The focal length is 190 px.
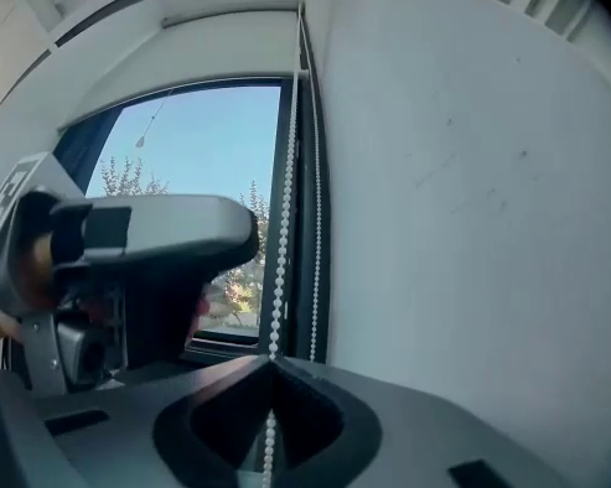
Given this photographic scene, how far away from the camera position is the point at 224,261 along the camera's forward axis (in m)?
0.087

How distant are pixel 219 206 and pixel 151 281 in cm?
5.8

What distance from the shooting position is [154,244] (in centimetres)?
6.0

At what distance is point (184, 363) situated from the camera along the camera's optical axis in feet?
0.627

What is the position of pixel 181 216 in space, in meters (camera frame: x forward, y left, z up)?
(0.069, 0.052, 0.013)

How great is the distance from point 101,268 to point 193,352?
0.207 meters

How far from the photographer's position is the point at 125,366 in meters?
0.068

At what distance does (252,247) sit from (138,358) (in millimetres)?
102

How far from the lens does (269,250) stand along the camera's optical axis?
0.258 m

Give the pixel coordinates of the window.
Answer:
[198, 150]

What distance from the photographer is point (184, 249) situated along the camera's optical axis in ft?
0.221

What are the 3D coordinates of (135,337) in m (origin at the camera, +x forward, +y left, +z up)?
(0.074, 0.099, -0.054)

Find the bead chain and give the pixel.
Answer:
(275, 313)

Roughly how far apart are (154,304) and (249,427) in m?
0.086

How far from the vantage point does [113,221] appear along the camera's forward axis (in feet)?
0.172

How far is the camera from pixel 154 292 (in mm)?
81
